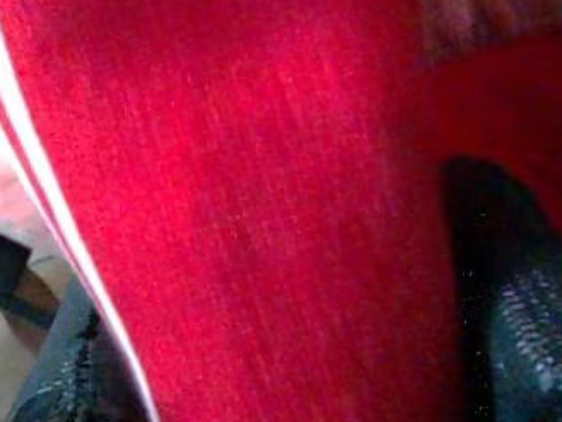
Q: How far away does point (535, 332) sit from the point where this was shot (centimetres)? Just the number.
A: 6.2
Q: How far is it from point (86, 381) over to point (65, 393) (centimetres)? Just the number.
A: 0.2
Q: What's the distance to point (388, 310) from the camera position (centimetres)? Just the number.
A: 6.2
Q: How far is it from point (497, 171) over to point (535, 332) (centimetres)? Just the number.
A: 2.5
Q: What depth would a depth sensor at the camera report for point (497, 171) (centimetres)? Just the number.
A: 8.2
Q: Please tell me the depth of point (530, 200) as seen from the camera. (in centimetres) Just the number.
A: 7.7
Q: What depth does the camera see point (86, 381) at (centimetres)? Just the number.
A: 6.4
